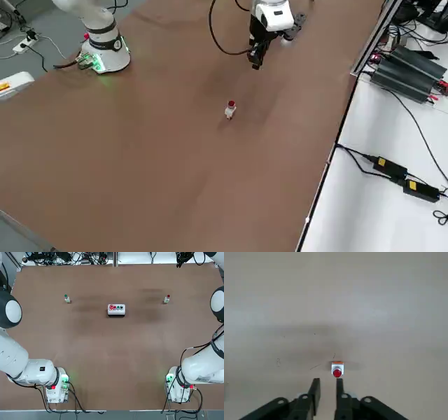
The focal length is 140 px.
hand lateral shift for the red switch located at x=337, y=370:
Right 11 millimeters.
remaining stroke from the fingertips to the red switch located at x=337, y=370:
222 millimeters.
